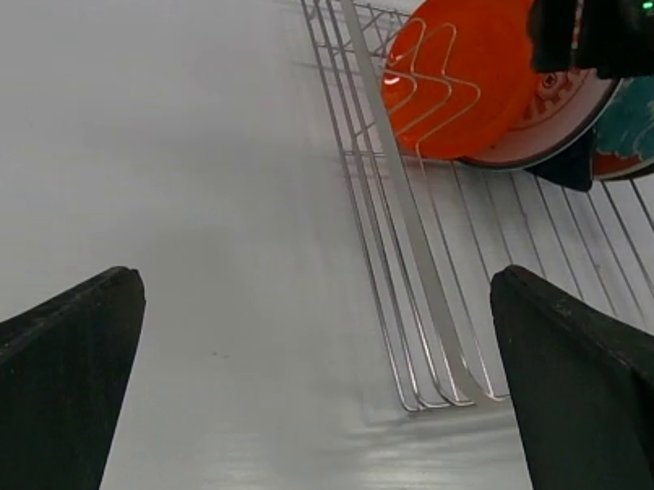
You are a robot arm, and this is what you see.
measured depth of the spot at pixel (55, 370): 0.11 m.
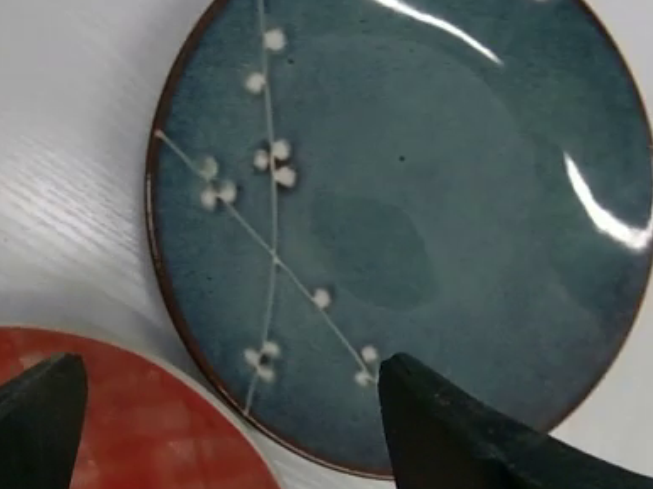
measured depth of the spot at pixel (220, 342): 0.23 m.
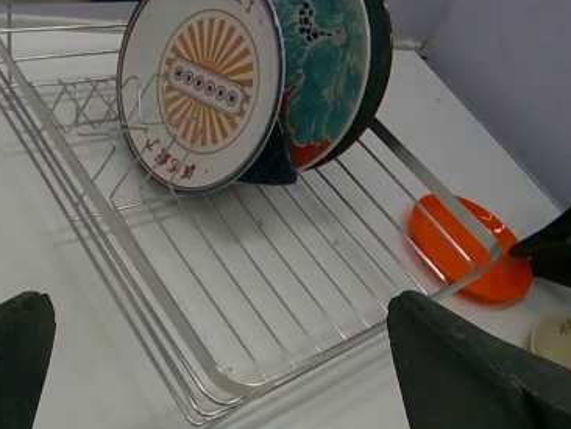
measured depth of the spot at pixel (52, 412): 0.39 m.
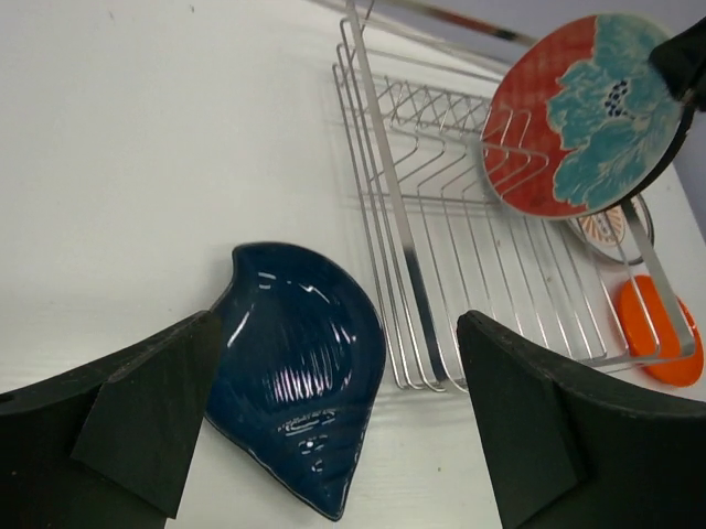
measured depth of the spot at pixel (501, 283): 0.49 m.
